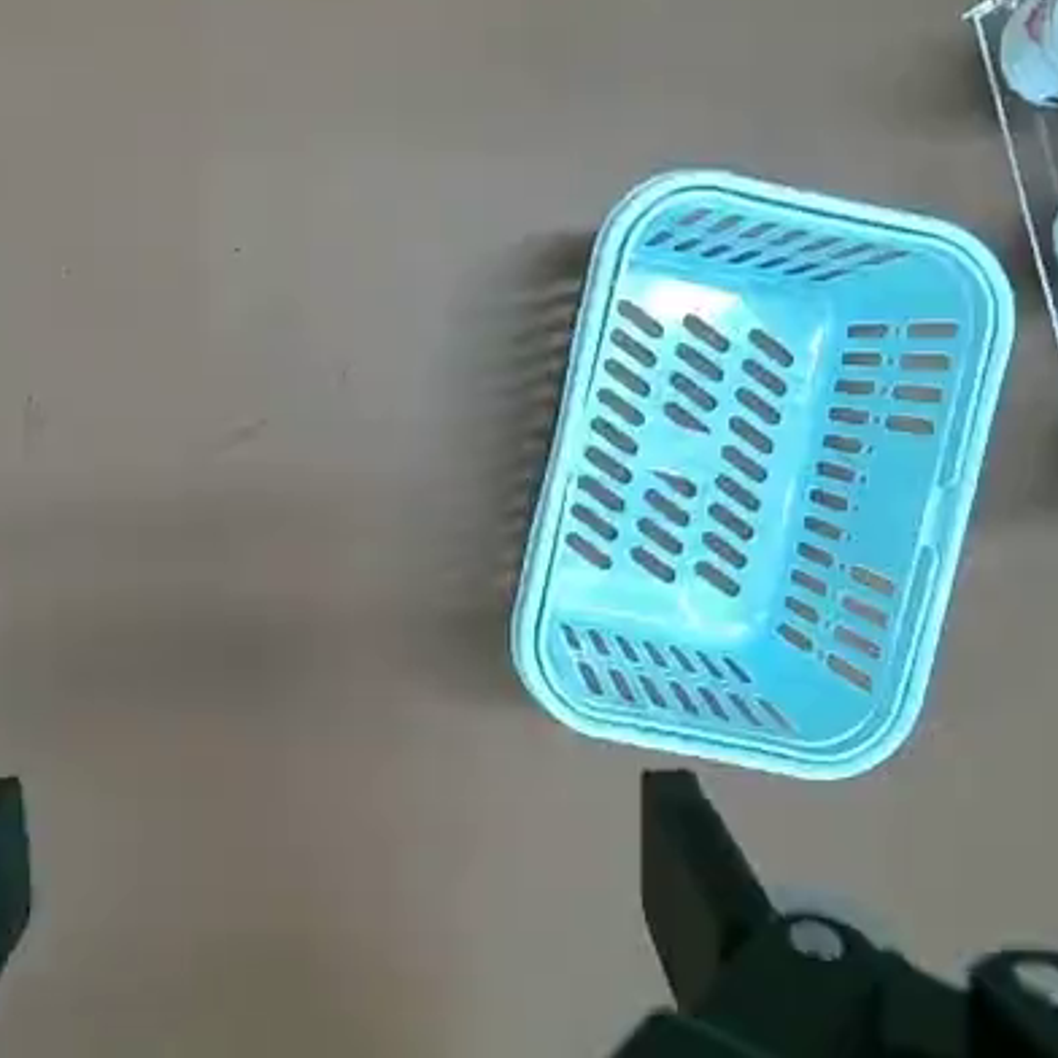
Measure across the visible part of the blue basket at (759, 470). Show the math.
Physical size ≈ 24.2 cm
Edges: (530, 426), (967, 524)
Apparent size = √((967 − 530)² + (524 − 426)²) = 448 px
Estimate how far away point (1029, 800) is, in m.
0.653
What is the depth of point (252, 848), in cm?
65.2
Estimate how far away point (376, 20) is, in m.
0.618
